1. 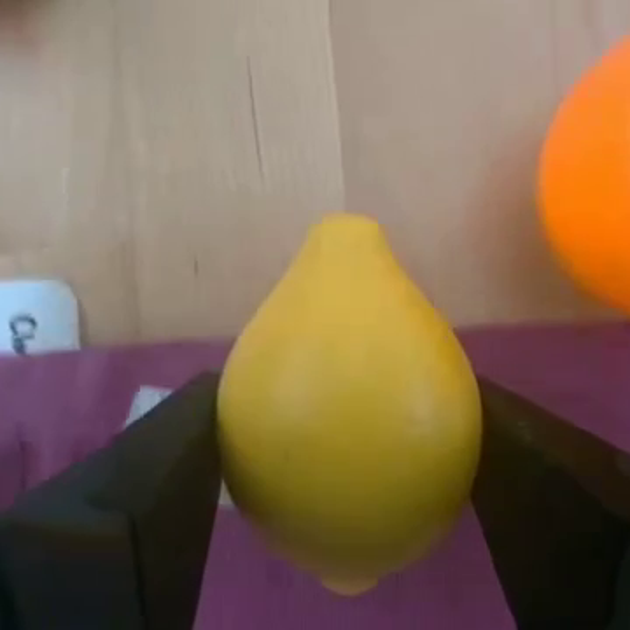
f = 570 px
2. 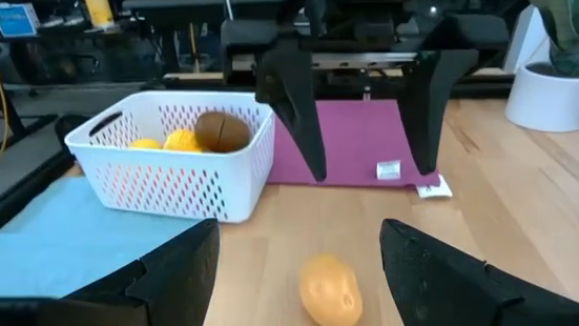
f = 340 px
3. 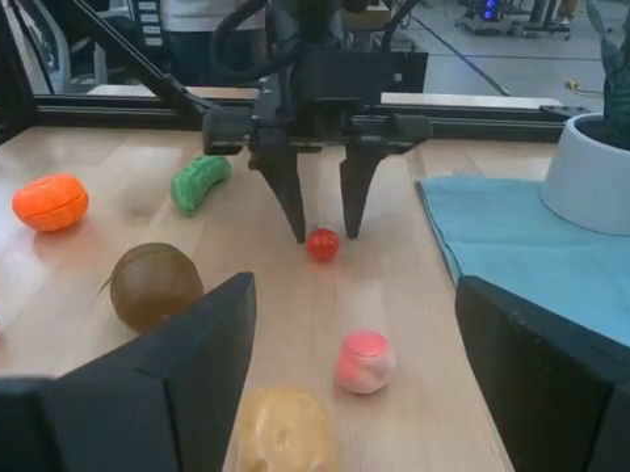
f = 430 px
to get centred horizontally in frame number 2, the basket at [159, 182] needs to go right.
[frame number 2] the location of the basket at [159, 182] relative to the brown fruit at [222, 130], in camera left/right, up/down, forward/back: 5.1 cm left, 5.7 cm down and 6.2 cm back
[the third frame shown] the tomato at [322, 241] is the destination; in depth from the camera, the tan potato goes farther
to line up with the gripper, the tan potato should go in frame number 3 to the right.
